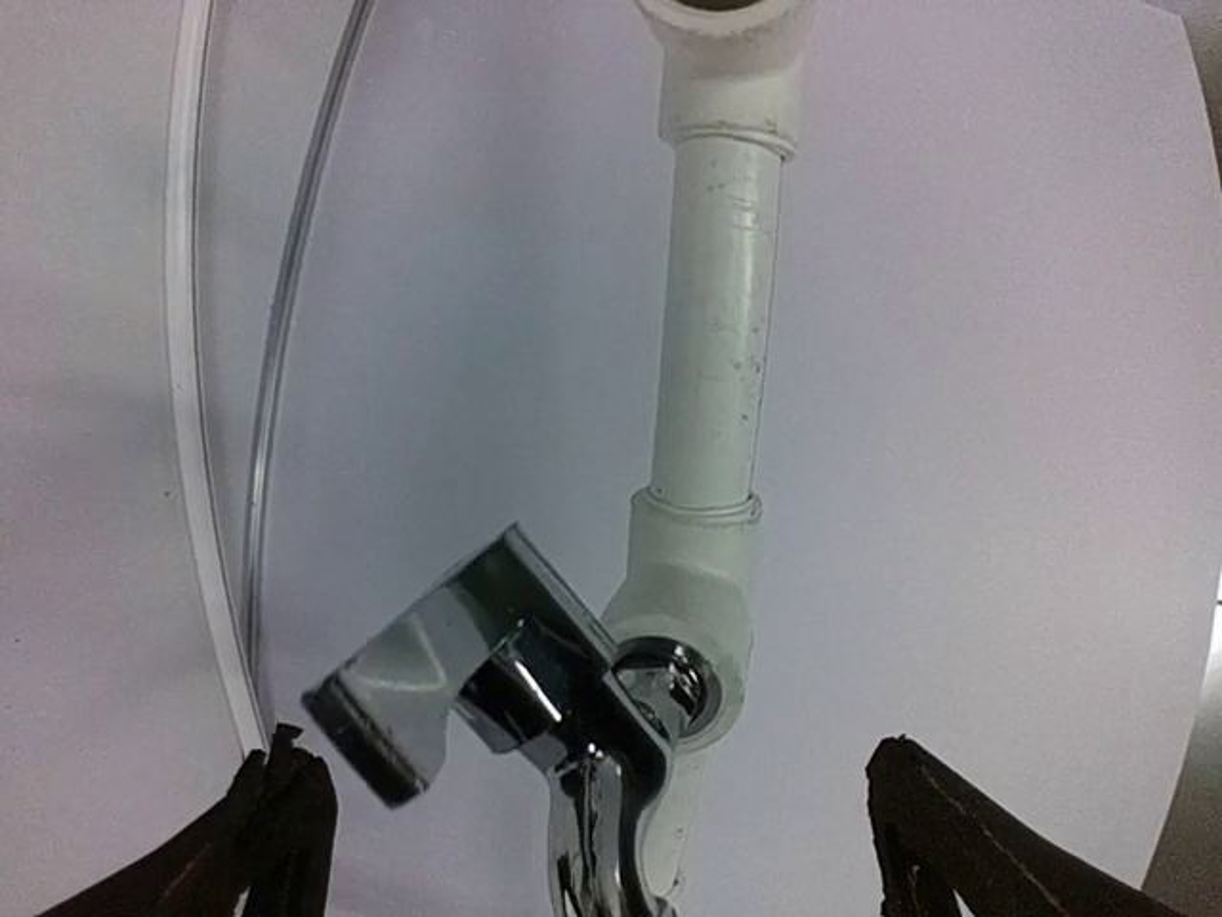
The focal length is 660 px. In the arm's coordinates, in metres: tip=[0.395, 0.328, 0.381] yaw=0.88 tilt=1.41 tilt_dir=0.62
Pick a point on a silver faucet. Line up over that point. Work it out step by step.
Silver faucet: pixel (499, 648)
Where the gripper would land: (611, 788)
Error right in the picture ≈ 0.014 m (measured in the arm's xy plane; from this camera angle, the point appears left of the landing spot)
Error up in the picture ≈ 0.016 m
Picture right, in the arm's axes = (cos(yaw), sin(yaw)) = (cos(0.88), sin(0.88)) = (0.637, 0.771)
Picture up, in the arm's axes = (-sin(yaw), cos(yaw)) = (-0.771, 0.637)
Move = error right · picture right + error up · picture up = 0.014 · (0.637, 0.771) + 0.016 · (-0.771, 0.637) = (-0.003, 0.021) m
Goal = tip + move = (0.395, 0.328) + (-0.003, 0.021) = (0.392, 0.349) m
Length of the move = √((-0.003)² + 0.021²) = 0.021 m
Lined up already (within 0.02 m)? 0.021 ≥ 0.02, so no
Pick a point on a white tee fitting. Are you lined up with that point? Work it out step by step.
White tee fitting: pixel (732, 71)
Where the gripper would land: (611, 788)
Error right in the picture ≈ 0.112 m
Error up in the picture ≈ 0.082 m
Picture right, in the arm's axes = (cos(yaw), sin(yaw)) = (cos(0.88), sin(0.88)) = (0.637, 0.771)
Picture up, in the arm's axes = (-sin(yaw), cos(yaw)) = (-0.771, 0.637)
Move = error right · picture right + error up · picture up = 0.112 · (0.637, 0.771) + 0.082 · (-0.771, 0.637) = (0.008, 0.139) m
Goal = tip + move = (0.395, 0.328) + (0.008, 0.139) = (0.403, 0.467) m
Length of the move = √(0.008² + 0.139²) = 0.139 m
Lined up (within 0.02 m)? 0.139 ≥ 0.02, so no
